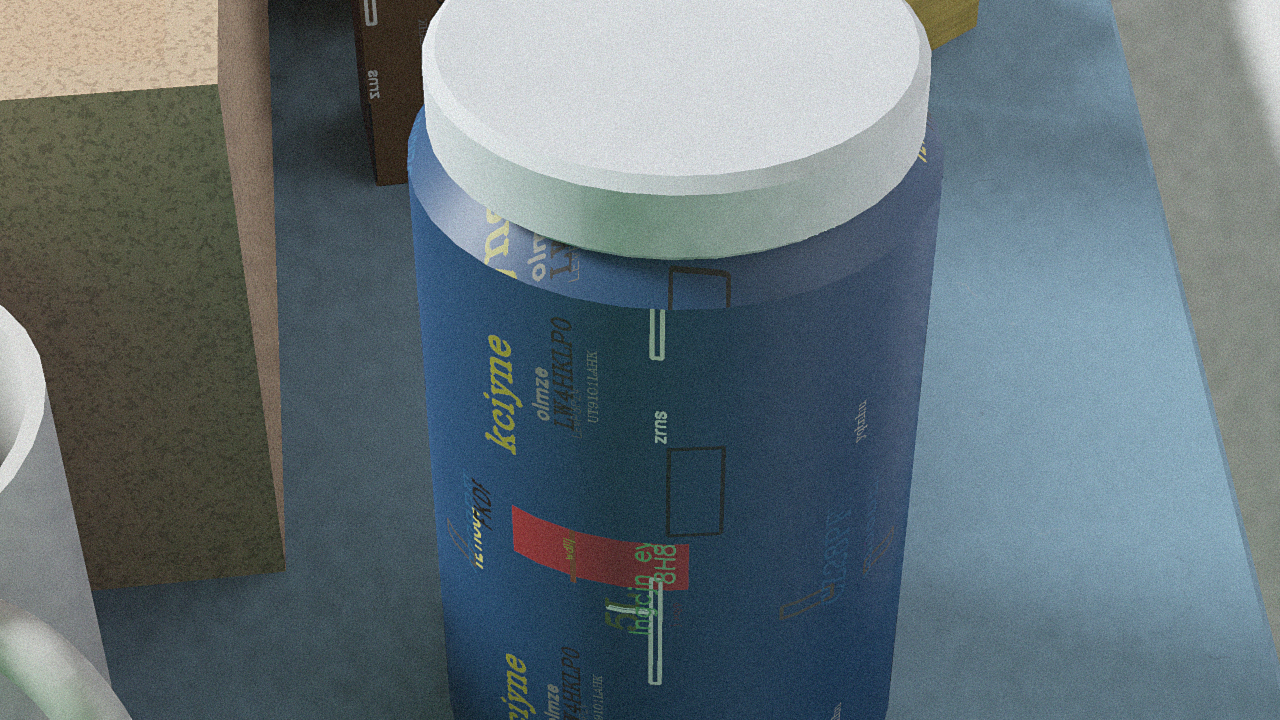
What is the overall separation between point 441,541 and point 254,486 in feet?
0.230

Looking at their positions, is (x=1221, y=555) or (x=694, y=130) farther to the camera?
(x=1221, y=555)

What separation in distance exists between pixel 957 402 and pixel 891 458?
5.63 inches

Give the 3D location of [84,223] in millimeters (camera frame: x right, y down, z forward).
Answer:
(-101, -25, 411)

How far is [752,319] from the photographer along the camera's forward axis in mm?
333

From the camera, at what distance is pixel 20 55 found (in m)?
0.623

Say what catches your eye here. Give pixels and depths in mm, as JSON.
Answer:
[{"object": "jar", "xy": [673, 350], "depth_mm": 335}]

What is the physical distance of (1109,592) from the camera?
46.8cm

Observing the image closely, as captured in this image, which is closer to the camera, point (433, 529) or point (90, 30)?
point (433, 529)

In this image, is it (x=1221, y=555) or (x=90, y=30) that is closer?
(x=1221, y=555)

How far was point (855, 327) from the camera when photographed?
1.131 feet

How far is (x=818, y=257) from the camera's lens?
0.335 metres

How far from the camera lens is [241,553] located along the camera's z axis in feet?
1.536

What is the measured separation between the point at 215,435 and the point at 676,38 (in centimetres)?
14.7

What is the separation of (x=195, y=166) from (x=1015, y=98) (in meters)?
0.276

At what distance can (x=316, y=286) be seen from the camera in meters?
0.548

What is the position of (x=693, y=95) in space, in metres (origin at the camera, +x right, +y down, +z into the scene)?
(0.008, -0.039, 0.338)

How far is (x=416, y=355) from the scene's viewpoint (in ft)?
1.732
